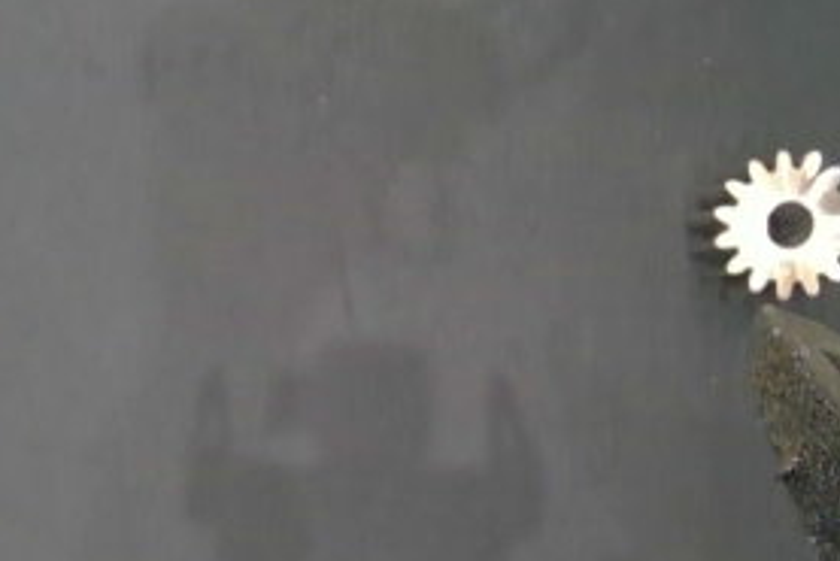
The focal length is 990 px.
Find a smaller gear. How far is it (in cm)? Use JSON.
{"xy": [789, 228], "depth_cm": 35.2}
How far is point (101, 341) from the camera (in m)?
0.387
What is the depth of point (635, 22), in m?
0.364
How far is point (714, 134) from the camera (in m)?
0.364
